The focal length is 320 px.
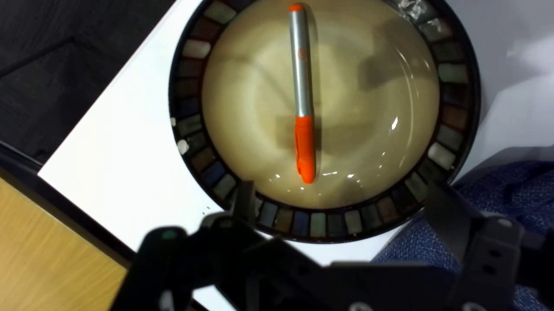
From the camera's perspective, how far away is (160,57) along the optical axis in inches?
10.15

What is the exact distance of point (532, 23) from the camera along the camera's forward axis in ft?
0.710

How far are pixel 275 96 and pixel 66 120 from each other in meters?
1.116

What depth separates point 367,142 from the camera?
25.9 cm

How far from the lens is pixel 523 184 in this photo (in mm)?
240

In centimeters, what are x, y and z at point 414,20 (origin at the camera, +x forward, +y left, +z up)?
(19.8, -8.4, 8.5)

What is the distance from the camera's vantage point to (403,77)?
0.228 meters

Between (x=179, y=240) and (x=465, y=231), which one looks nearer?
(x=179, y=240)

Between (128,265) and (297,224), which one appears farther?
(128,265)

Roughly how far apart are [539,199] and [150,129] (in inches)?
12.69

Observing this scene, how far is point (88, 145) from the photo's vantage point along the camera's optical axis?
308mm

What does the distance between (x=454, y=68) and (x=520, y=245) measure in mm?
123

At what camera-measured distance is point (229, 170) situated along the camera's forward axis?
0.816ft

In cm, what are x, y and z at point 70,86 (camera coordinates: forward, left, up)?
(103.3, 67.9, 22.9)

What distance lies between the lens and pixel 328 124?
25.9cm

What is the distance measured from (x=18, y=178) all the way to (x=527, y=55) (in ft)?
1.620

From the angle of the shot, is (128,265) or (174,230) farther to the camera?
(128,265)
